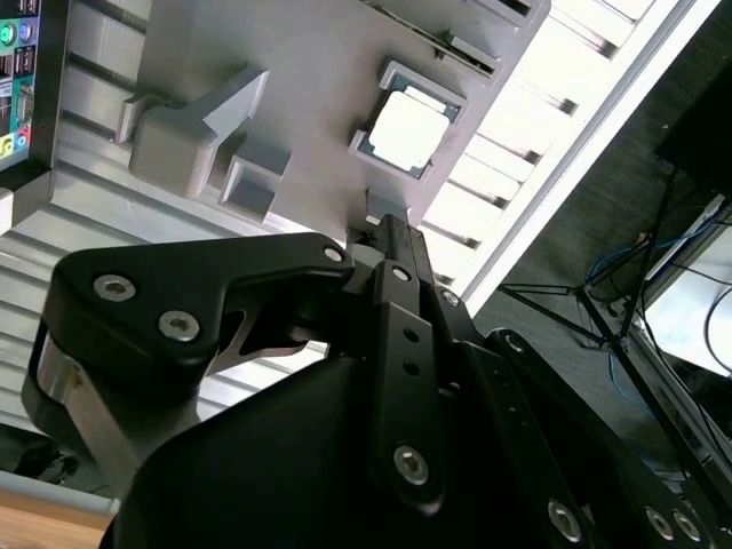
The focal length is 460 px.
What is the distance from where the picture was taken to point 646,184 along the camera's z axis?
1210mm

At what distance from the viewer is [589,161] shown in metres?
0.327

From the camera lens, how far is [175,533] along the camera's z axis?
0.161 ft

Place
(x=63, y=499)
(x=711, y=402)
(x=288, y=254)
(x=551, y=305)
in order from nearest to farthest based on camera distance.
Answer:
(x=288, y=254) < (x=63, y=499) < (x=551, y=305) < (x=711, y=402)

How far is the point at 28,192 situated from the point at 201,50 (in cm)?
15.1

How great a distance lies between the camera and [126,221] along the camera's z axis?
358 millimetres

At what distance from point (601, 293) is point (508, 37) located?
4.090 ft

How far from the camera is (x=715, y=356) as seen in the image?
1.352 m

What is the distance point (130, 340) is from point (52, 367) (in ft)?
0.075

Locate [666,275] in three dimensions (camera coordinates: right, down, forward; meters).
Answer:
(0.806, 0.007, 1.198)

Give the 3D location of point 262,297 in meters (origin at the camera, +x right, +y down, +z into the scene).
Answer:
(-0.022, 0.006, 0.098)

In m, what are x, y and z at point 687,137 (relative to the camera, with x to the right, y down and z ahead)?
(0.788, -0.327, 1.090)

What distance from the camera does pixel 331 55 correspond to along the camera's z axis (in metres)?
0.286

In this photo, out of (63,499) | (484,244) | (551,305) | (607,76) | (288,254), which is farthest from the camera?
(551,305)

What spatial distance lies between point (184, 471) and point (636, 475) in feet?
0.268

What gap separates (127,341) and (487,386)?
6.4 centimetres

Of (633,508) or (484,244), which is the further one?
(484,244)

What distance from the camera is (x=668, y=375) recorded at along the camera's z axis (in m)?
1.086

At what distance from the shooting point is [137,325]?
0.069 m

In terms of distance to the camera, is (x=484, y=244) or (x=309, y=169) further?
(x=484, y=244)

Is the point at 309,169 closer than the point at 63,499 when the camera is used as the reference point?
Yes

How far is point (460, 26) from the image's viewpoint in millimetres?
275

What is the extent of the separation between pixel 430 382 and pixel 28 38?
320 mm
